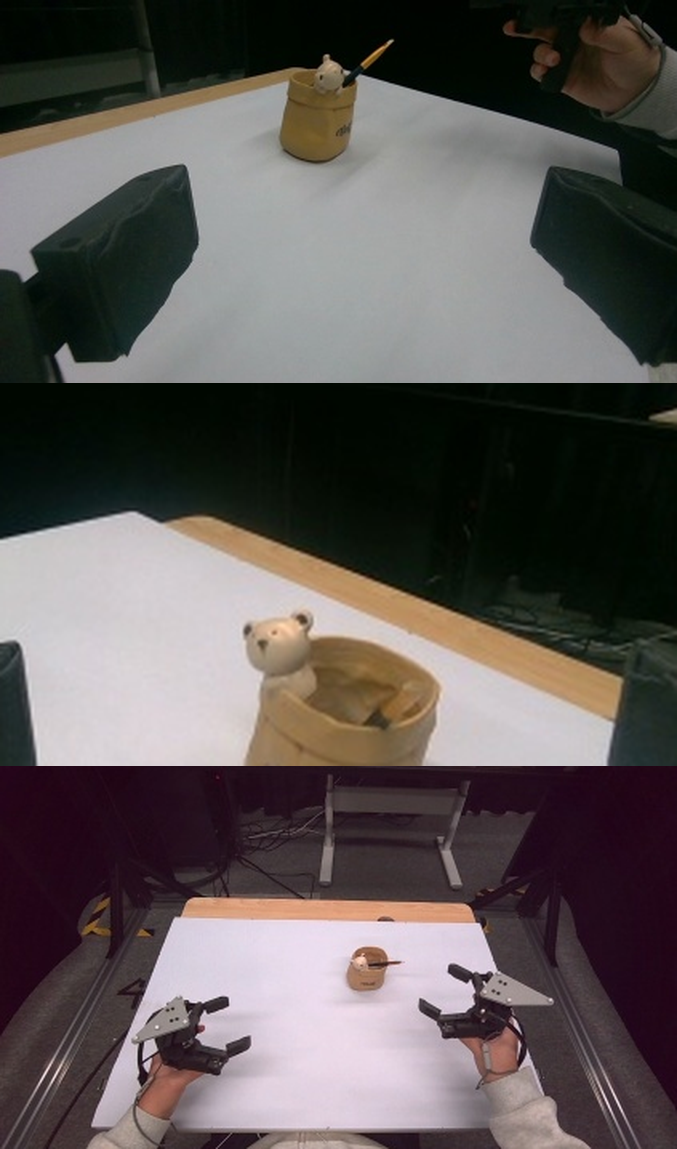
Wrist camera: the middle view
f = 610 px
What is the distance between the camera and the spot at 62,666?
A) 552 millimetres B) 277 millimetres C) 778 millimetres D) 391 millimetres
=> D)
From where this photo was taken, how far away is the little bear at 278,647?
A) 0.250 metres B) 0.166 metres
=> A)
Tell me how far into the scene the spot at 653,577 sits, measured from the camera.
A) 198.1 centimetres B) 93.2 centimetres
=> A)
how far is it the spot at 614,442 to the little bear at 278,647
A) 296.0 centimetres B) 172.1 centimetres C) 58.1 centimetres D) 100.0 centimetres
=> D)
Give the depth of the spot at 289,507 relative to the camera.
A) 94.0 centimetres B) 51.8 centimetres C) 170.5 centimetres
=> C)
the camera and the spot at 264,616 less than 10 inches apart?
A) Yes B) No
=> B)
